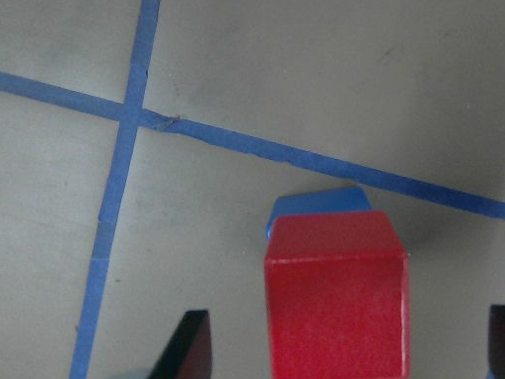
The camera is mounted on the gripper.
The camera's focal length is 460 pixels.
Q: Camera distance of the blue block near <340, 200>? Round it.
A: 23 cm
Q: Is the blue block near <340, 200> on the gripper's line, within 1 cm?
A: nope
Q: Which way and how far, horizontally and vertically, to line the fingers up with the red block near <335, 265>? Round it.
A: 0 cm left, then 2 cm up
